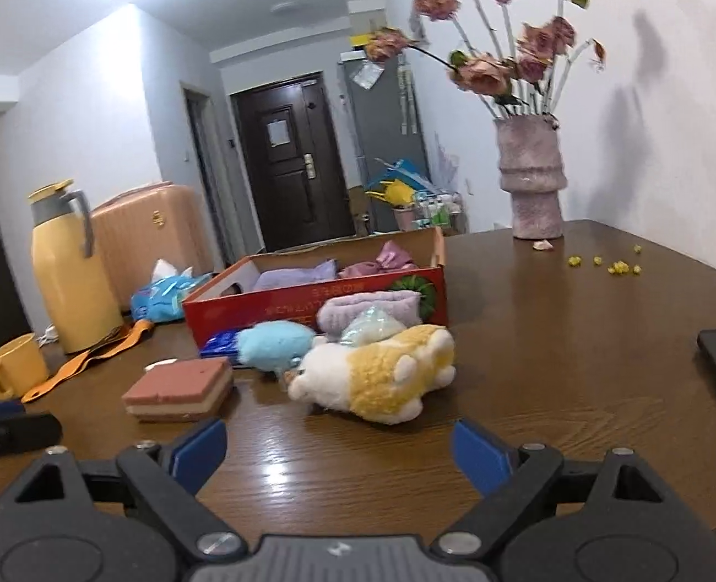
direct distance the surface at (64, 49)–the surface at (312, 394) (meters) = 3.8
far object the surface at (177, 340) vs the surface at (272, 21) = surface at (272, 21)
camera range to the surface at (66, 132) (meters) = 2.5
the surface at (87, 37) depth (meters) = 2.3
camera proximity the surface at (183, 146) vs the surface at (312, 394) = surface at (312, 394)
